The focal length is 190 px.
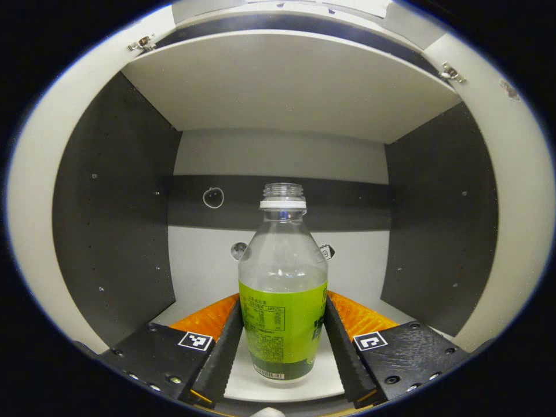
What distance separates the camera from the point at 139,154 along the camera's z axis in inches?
8.40

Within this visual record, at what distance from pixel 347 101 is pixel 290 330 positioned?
0.33 m

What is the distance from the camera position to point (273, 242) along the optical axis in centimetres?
11.1

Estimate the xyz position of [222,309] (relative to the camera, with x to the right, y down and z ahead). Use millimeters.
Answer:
(-41, 82, 111)

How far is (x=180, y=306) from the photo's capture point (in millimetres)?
304

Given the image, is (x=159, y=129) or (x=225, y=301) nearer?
(x=225, y=301)

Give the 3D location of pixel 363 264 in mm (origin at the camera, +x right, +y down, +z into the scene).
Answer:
(181, 135, 348)

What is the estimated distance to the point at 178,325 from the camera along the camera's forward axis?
0.08 meters

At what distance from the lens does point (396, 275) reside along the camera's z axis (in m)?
0.31

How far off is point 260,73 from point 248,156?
19.2 cm

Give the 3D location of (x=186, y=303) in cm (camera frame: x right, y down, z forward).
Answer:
(-20.0, 23.1, 31.4)

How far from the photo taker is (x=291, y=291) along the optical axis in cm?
9.6

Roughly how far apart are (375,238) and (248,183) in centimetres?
29.1

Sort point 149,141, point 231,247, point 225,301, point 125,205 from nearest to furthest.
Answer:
point 225,301 → point 125,205 → point 149,141 → point 231,247

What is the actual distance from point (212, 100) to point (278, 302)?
31.2 cm

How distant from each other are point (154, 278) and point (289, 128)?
416mm

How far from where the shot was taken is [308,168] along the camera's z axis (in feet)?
1.17

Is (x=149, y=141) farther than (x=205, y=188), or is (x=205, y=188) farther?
(x=205, y=188)

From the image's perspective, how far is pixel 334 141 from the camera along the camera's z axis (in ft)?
1.20

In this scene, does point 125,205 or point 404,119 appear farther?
point 404,119

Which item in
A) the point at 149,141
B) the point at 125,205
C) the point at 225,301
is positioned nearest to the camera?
the point at 225,301

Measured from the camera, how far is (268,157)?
1.154 feet

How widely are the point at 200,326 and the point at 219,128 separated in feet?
1.24
